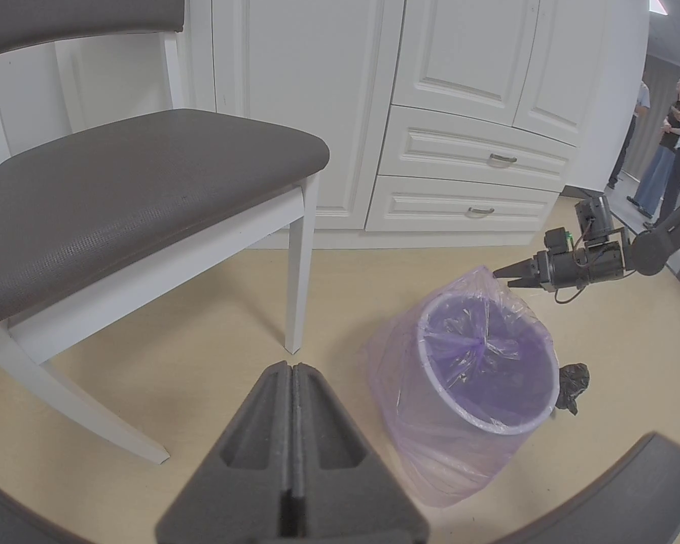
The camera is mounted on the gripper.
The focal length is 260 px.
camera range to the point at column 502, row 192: 79 centimeters
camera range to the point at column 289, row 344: 53 centimeters
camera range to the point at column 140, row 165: 18 centimeters
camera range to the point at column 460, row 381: 39 centimeters
